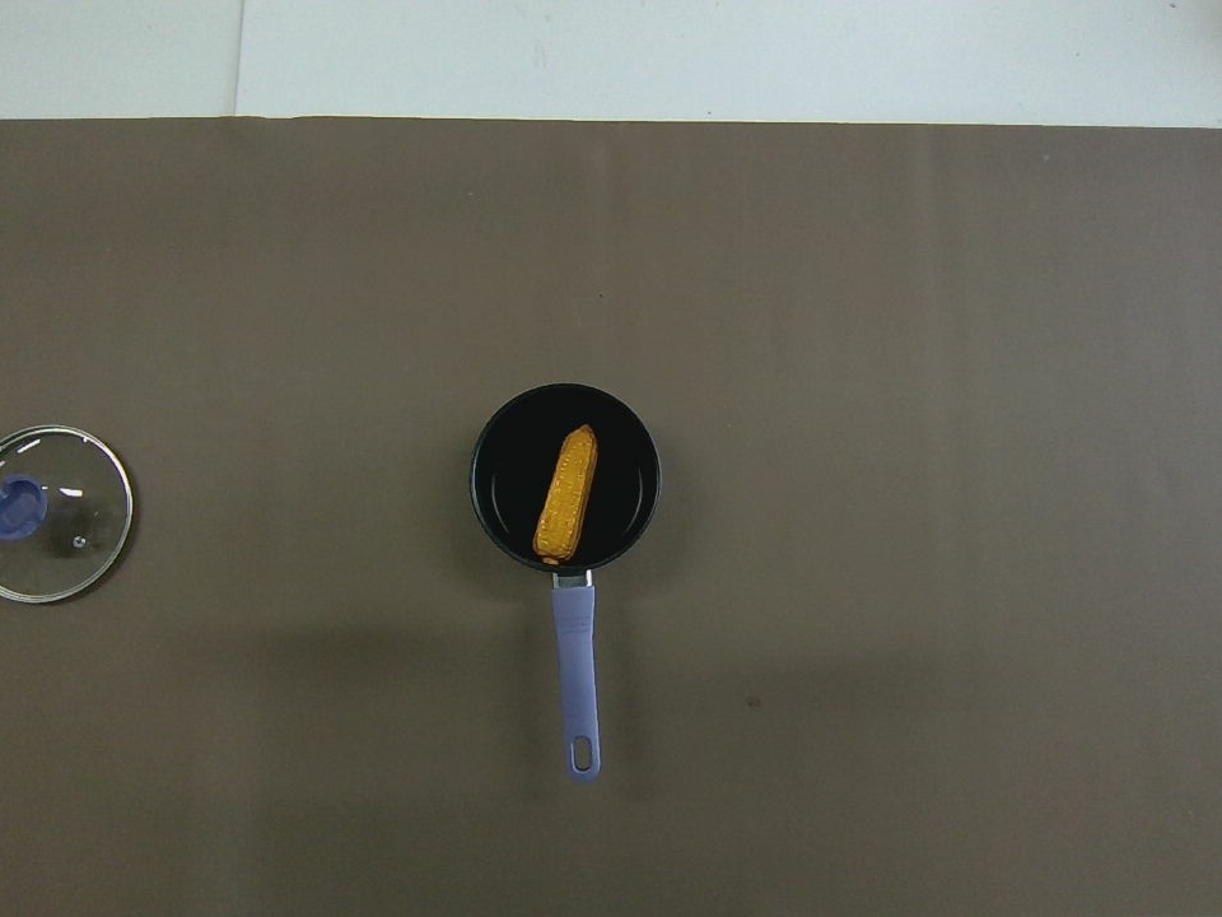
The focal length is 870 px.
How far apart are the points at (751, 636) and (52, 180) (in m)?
0.870
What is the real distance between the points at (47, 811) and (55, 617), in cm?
18.0
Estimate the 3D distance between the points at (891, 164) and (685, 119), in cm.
22.5
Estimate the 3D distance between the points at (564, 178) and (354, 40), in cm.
27.6
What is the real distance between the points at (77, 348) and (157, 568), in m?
0.244
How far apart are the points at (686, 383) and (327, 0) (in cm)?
57.6
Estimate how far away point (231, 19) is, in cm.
94.5
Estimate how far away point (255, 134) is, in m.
0.922
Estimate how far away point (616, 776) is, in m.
0.842
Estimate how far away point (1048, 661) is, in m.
0.855
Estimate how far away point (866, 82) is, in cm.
94.4
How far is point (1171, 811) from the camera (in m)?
0.847
